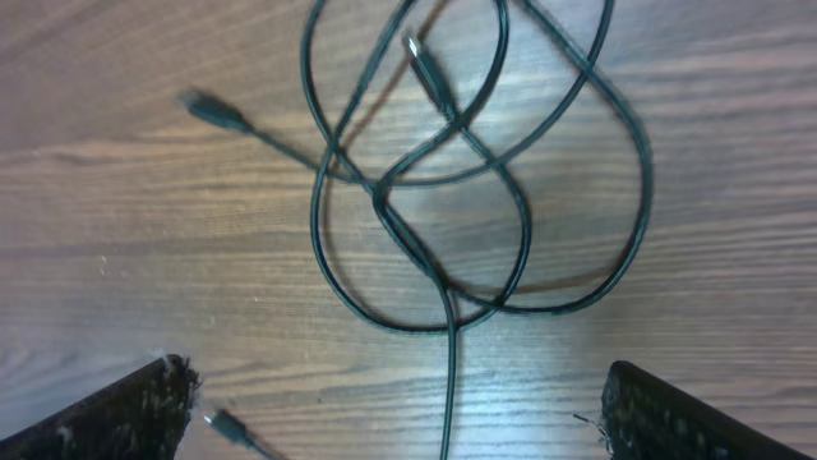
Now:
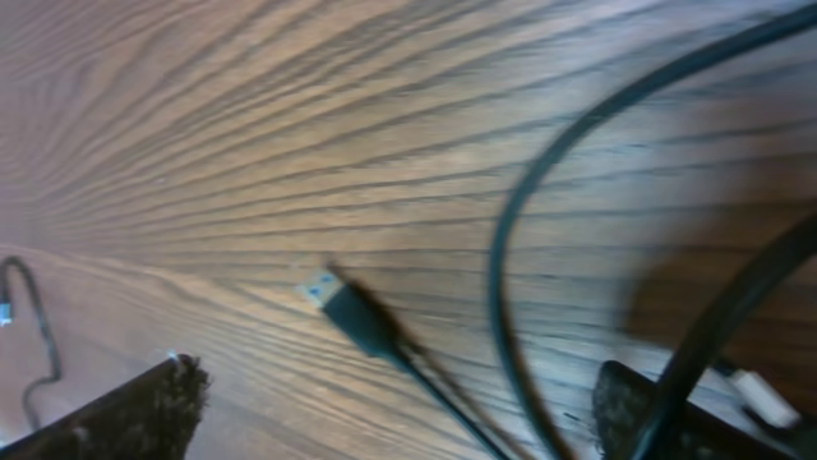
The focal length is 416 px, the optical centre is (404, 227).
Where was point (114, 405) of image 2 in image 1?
on the gripper
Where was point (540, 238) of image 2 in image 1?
[320, 44]
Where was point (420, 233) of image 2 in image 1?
[260, 57]
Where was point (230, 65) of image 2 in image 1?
out of view
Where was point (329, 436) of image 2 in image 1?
[214, 227]
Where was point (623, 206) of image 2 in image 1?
[352, 18]
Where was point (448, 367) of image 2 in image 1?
[285, 138]
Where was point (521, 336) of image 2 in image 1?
[319, 103]
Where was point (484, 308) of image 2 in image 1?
[299, 93]
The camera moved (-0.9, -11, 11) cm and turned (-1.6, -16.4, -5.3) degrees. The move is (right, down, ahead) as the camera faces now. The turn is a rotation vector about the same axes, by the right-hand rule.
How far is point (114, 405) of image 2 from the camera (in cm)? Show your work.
In image 1: it moves with the camera, so can't triangulate
Estimated depth ≈ 6.8 cm
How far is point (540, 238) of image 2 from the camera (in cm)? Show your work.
In image 1: (320, 44)
Lens distortion: small
Without the rotation = (320, 44) rotated by (1.6, 16.4, 5.3) degrees = (458, 30)
Disparity in y = 30 − 238 = -208 px
Pixels from centre = 30 − 227 = -197 px
Depth = (focal length × move down − pixels from centre × move ahead) / disparity = (416 × (-11) − (-197) × 11) / (-208) = (-4576 − (-2167)) / (-208) = -2409 / (-208) = 11.6 cm
